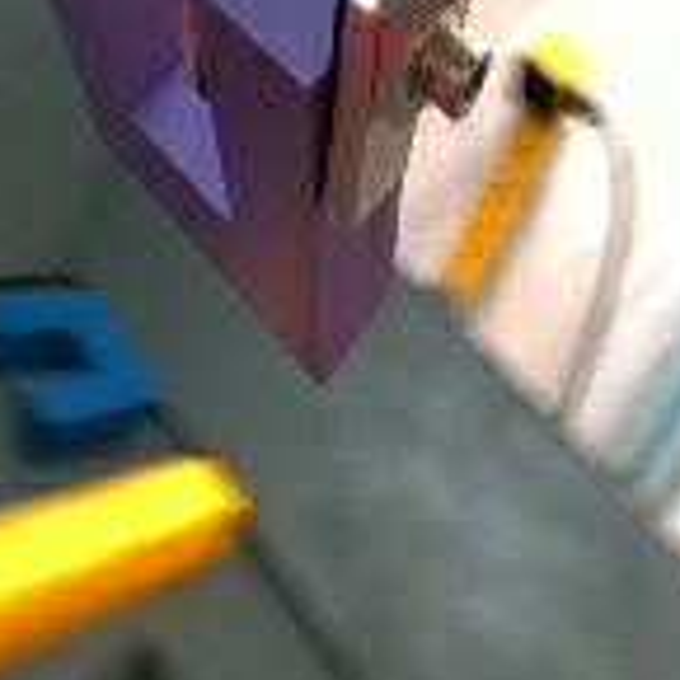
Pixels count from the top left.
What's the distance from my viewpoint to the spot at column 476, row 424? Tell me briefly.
Around 55.8 cm.
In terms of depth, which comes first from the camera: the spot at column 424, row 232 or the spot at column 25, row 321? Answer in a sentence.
Pretty sure it's the spot at column 25, row 321.
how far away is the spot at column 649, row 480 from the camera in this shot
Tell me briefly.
Maybe 57.4 cm.
